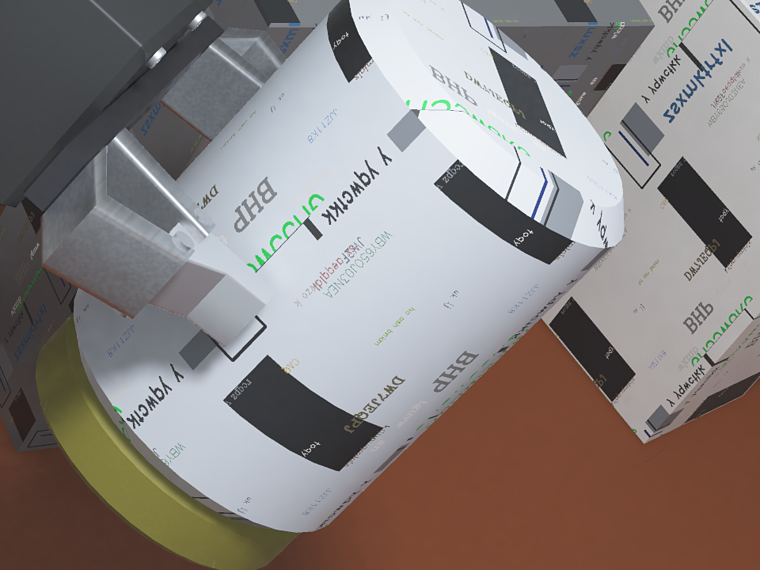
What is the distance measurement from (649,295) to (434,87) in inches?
15.94

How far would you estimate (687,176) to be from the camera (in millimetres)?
849

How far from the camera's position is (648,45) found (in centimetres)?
84.7

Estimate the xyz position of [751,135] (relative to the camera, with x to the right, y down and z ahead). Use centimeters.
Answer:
(12.7, -5.1, 82.6)

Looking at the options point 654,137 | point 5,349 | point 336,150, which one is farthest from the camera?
point 654,137

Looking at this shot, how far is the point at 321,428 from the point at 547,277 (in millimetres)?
57

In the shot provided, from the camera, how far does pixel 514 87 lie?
1.697 feet

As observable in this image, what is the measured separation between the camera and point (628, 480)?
87.9 centimetres

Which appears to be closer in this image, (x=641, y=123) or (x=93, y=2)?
(x=93, y=2)

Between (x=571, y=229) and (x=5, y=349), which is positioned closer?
(x=571, y=229)

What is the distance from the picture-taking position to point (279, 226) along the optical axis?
49.3 centimetres

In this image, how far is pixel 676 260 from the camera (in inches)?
33.94

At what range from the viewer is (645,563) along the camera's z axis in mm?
855

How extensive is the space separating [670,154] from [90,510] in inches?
9.65

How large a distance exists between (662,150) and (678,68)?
0.031 meters

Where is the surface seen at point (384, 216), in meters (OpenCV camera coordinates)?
(0.001, -0.014, 0.484)

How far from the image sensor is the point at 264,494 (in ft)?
1.692

